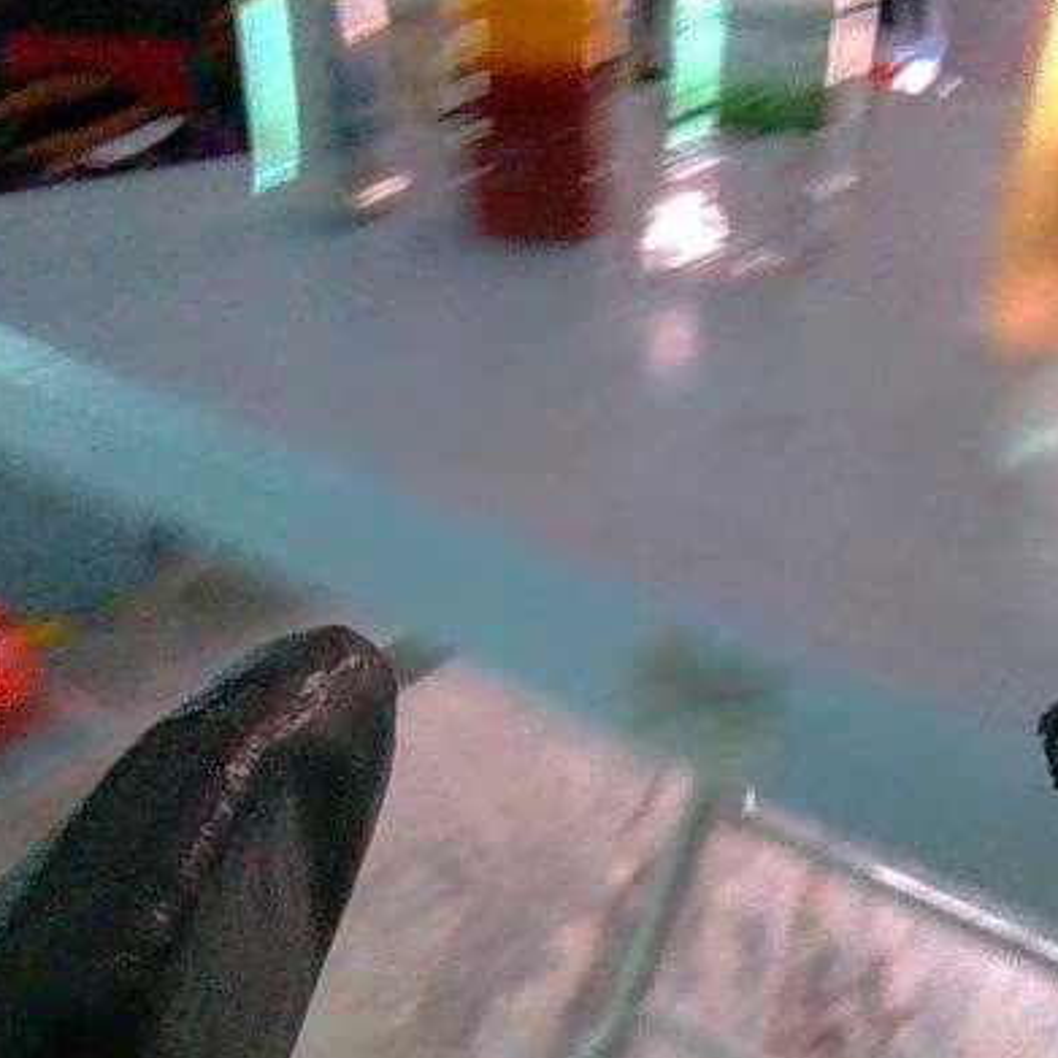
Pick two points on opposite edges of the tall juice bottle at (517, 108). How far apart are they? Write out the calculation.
Actual size ≈ 5.5 cm
Opposite edges: (447, 108), (607, 108)
Apparent size = 607 − 447 = 160 px
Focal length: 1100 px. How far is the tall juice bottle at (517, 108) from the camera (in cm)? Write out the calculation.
Distance = focal length × actual size ÷ apparent size = 1100 × 5.5 ÷ 160 = 37.8 cm
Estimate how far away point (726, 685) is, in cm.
21.8
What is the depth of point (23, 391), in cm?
32.5
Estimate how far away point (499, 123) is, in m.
0.38
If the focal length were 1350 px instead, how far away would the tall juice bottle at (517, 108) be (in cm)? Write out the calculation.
Distance = focal length × actual size ÷ apparent size = 1350 × 5.5 ÷ 160 = 46.4 cm
